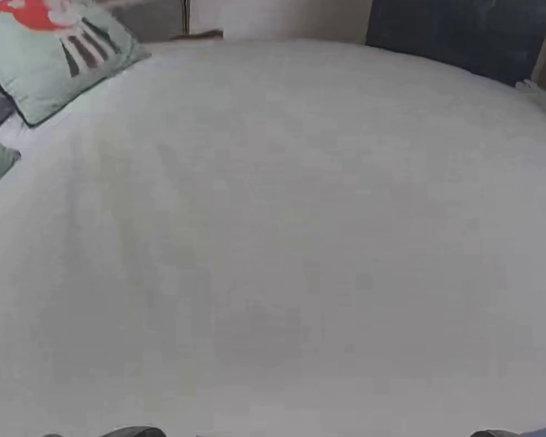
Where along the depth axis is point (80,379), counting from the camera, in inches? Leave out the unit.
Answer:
6.1
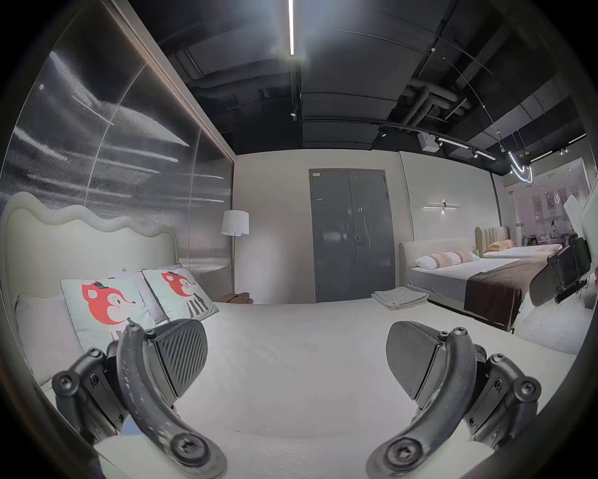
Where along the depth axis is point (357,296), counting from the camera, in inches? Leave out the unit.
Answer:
109.8
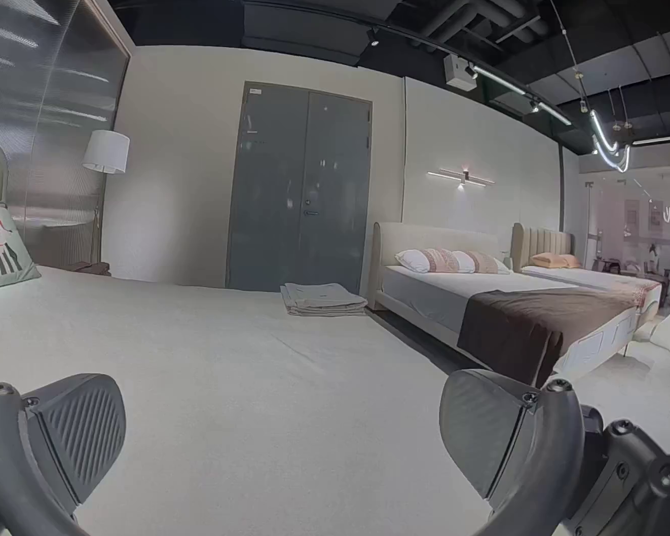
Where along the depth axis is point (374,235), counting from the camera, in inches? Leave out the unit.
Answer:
121.3
